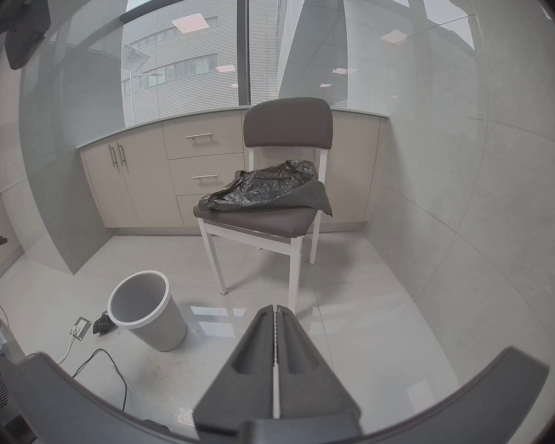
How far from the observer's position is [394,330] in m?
0.547

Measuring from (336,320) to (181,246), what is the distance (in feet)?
3.322

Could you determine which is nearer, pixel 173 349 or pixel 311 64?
pixel 173 349

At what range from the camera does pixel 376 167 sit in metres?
0.904

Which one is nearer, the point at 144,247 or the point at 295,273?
the point at 295,273

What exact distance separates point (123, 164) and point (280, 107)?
101.2cm

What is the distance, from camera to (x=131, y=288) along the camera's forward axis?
1.574 feet

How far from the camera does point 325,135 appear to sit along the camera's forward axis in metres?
0.590

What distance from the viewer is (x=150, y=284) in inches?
20.84

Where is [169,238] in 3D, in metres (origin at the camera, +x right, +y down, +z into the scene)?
(-0.792, 0.126, 1.111)

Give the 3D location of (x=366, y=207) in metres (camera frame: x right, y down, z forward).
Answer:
(0.584, -0.095, 1.035)

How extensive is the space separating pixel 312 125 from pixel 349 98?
912 mm

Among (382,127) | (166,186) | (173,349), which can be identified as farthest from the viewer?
(166,186)

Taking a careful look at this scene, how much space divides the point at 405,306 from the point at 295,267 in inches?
24.87

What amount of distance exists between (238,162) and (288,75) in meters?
0.853

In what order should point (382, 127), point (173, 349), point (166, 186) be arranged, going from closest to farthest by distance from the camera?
point (173, 349)
point (382, 127)
point (166, 186)

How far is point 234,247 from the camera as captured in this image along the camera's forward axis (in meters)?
1.054

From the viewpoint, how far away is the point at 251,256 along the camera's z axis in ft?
3.198

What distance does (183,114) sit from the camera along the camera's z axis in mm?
711

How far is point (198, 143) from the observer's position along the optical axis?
2.625ft

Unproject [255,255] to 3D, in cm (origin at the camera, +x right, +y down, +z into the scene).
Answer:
(-12.9, 19.7, 98.5)

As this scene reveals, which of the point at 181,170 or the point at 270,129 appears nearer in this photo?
the point at 270,129

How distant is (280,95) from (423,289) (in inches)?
59.08
